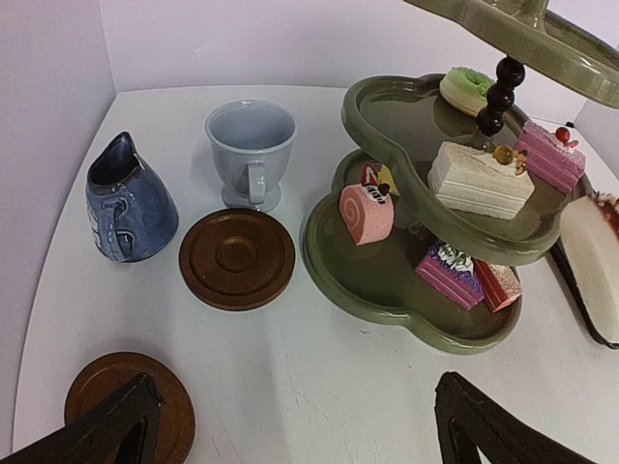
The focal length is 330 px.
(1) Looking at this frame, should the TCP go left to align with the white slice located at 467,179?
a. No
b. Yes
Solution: a
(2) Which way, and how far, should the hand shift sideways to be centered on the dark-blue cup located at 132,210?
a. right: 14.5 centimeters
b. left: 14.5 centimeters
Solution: b
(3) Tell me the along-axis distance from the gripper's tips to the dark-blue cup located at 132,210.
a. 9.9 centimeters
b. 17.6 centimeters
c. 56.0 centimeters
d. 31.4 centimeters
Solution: b
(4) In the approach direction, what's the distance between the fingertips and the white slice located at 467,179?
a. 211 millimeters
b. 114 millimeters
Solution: b
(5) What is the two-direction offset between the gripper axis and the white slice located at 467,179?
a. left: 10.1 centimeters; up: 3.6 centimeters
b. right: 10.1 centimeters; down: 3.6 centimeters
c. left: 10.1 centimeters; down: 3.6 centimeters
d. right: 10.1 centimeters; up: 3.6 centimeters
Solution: d
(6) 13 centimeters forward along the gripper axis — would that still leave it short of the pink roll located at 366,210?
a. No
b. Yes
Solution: b
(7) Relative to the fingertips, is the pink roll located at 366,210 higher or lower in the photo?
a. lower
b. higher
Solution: b
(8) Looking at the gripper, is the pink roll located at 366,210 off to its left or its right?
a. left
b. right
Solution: b
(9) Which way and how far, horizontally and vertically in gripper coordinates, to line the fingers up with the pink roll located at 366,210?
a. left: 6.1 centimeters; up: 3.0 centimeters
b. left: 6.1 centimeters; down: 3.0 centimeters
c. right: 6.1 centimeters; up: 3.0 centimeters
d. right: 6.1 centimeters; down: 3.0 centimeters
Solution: d
